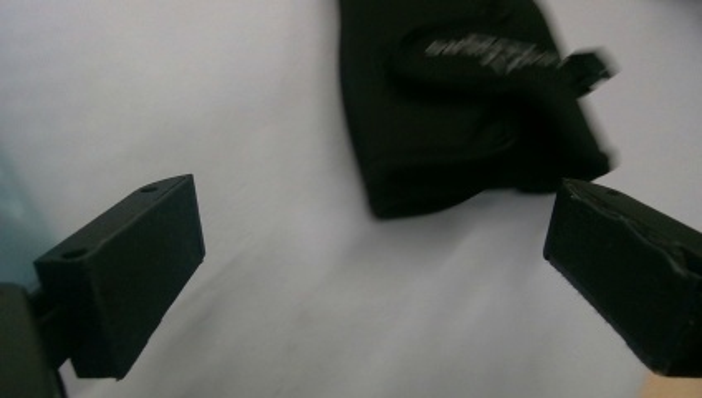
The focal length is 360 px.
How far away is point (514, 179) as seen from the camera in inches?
5.25

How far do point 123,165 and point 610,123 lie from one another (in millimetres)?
220

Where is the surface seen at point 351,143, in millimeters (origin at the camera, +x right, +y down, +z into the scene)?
(0, -23, 150)

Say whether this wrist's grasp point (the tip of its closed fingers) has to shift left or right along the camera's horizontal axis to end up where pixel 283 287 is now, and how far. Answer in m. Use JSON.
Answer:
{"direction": "left", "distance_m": 0.032}

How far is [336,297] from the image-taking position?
12.2 cm

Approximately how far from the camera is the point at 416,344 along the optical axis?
0.118m

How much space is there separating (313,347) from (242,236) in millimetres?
45

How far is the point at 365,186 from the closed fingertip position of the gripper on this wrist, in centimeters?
3.2

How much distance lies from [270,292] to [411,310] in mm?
48

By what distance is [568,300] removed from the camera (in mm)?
133

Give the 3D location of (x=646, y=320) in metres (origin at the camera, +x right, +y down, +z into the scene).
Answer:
(0.050, 0.021, 0.061)

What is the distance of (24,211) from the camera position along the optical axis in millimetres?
118

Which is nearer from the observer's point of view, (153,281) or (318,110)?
(153,281)

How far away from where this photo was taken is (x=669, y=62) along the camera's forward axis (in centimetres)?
20.6

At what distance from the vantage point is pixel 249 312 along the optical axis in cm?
11.5

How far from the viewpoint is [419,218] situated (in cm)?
14.0

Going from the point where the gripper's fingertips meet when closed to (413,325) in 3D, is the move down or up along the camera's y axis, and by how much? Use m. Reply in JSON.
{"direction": "down", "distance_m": 0.041}

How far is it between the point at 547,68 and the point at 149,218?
0.131 m

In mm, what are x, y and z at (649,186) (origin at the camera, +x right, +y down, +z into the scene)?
(137, -6, 164)

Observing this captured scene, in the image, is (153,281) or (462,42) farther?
(462,42)

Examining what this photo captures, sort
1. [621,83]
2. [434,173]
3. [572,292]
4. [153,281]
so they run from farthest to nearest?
[621,83]
[572,292]
[434,173]
[153,281]

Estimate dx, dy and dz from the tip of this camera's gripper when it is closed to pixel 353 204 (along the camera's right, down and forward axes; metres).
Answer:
(-0.009, 0.000, 0.026)

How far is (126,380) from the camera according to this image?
4.02 inches

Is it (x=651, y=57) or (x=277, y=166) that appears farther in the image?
(x=651, y=57)

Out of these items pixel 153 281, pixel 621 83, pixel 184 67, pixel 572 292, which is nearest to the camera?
pixel 153 281

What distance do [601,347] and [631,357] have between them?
0.038 feet

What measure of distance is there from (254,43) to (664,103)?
0.216 metres
